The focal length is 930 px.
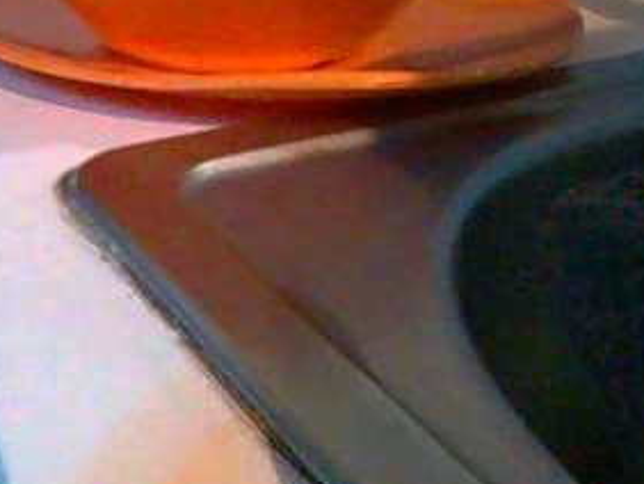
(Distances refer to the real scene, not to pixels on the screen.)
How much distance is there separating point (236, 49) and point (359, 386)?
0.437 ft

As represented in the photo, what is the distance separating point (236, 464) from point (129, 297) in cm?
4.7

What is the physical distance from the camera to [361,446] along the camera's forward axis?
5.22 inches

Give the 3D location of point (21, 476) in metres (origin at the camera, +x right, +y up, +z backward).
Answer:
(-0.043, -0.034, -0.132)

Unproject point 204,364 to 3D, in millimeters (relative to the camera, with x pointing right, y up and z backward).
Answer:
(-19, -20, -153)

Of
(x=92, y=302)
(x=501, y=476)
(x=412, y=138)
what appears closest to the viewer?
(x=501, y=476)

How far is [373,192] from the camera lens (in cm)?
20.7

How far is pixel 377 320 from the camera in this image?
6.41 inches

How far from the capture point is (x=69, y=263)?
17.9 centimetres

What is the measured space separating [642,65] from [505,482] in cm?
20.5

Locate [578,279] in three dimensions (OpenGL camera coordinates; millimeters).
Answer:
(26, -4, -99)

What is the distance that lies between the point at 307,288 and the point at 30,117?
112 millimetres

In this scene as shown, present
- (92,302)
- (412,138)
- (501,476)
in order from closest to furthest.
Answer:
(501,476), (92,302), (412,138)

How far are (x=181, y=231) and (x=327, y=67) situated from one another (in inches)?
3.91

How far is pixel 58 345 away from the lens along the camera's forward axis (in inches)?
6.20

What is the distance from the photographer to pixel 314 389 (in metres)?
0.14

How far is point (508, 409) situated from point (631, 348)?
0.06 metres

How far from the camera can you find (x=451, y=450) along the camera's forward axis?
0.441 ft

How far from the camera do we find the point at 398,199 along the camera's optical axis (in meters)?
0.21

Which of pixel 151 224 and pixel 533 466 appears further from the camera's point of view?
pixel 151 224

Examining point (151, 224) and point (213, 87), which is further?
point (213, 87)

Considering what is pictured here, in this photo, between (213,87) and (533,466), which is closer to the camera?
(533,466)

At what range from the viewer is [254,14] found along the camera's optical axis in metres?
0.24
